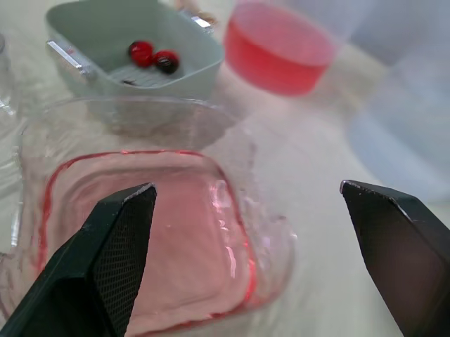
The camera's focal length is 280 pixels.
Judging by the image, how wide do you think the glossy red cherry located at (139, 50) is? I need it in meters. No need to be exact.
0.03 m.

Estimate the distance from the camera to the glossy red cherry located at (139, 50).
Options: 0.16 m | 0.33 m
0.33 m

